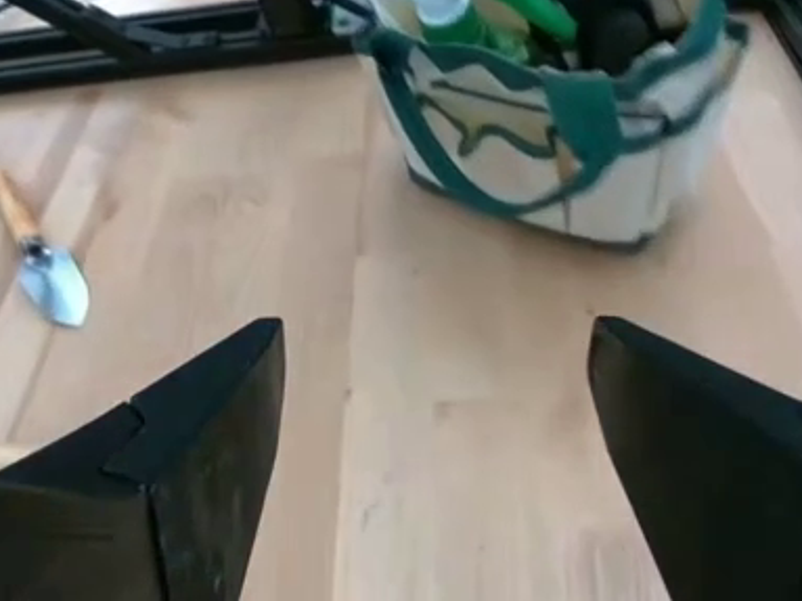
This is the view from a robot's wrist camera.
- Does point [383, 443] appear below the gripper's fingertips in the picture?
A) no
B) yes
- B
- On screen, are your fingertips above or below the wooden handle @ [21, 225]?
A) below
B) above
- A
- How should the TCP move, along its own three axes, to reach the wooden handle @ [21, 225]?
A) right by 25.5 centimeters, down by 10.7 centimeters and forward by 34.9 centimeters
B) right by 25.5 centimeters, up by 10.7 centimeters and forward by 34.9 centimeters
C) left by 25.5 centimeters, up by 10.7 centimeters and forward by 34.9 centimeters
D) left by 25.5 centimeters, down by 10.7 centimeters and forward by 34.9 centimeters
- D
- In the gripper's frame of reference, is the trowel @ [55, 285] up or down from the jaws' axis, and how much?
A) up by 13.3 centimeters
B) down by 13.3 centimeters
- B
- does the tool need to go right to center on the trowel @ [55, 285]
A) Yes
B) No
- B
